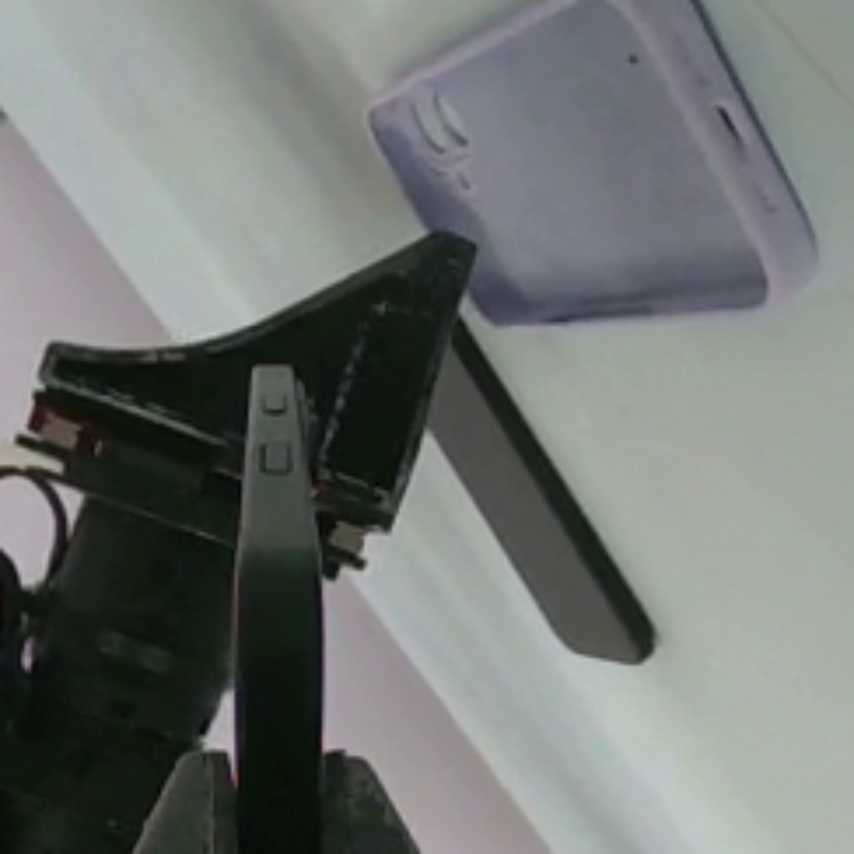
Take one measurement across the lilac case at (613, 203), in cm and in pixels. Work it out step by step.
Physical size ≈ 8.0 cm
Endpoints: (504, 18), (678, 313)
Size in the image = √((678 - 504)² + (313 - 18)²) = 342 px
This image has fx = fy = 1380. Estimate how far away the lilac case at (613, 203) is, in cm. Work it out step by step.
Depth = focal length · physical size / size in the image = 1380 · 8.0 / 342 = 32.3 cm
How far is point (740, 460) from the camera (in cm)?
35.3
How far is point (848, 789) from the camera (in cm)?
41.8
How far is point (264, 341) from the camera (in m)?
0.362
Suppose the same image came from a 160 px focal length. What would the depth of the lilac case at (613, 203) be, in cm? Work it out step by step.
Depth = focal length · physical size / size in the image = 160 · 8.0 / 342 = 3.7 cm
